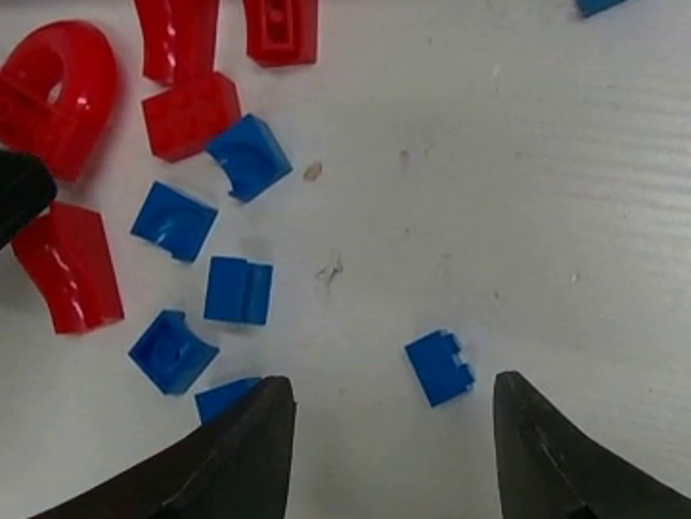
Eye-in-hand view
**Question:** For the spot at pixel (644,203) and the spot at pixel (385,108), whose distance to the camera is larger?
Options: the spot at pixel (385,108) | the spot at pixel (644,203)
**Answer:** the spot at pixel (385,108)

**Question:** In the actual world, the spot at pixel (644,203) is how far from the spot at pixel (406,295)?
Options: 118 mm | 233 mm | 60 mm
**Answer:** 60 mm

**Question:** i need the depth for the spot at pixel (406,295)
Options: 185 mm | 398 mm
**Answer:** 185 mm

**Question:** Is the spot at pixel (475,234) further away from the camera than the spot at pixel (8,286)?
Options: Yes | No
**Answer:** No

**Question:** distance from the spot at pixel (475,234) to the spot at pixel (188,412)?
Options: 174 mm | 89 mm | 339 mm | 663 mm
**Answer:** 89 mm

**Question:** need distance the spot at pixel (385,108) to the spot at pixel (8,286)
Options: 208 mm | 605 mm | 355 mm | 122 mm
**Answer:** 122 mm

